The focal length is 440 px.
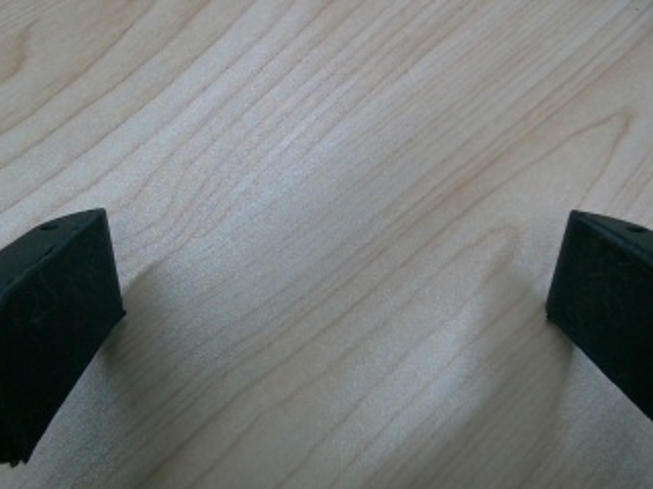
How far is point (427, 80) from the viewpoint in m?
0.12

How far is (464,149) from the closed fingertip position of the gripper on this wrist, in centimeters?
4.0

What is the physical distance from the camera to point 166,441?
3.30 inches

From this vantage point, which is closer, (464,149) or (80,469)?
(80,469)

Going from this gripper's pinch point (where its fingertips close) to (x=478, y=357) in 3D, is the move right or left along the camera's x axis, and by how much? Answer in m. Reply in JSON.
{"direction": "right", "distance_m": 0.032}

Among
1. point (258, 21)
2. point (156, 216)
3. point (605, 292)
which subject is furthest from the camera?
point (258, 21)

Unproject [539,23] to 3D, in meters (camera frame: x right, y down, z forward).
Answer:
(0.061, -0.064, 0.130)

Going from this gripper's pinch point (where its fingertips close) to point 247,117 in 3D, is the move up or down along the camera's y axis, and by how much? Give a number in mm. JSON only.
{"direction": "up", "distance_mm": 28}

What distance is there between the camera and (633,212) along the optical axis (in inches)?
4.25

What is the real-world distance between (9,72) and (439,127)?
0.12 metres

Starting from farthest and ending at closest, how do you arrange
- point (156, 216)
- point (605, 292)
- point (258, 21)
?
1. point (258, 21)
2. point (156, 216)
3. point (605, 292)

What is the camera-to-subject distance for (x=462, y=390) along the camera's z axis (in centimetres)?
9.0

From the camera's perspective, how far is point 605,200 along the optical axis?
109 mm

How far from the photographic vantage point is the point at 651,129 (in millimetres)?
118

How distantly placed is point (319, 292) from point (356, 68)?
6.4cm

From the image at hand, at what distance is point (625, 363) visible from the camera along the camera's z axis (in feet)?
0.24

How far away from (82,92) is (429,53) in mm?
94

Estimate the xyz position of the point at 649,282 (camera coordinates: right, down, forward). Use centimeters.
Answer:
(4.8, 0.6, 6.8)

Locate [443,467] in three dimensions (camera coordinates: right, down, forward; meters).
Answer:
(0.022, 0.043, 0.085)

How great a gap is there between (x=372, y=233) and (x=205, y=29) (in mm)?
76

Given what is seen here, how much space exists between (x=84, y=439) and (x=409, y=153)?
0.09 meters

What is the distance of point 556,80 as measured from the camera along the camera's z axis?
0.12 meters

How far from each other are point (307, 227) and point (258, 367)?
33 millimetres

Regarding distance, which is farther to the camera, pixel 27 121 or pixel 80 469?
pixel 27 121

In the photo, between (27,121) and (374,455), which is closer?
(374,455)

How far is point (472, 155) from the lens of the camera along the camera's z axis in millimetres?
112

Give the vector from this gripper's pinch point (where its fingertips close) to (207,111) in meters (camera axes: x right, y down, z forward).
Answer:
(-0.030, -0.030, 0.005)
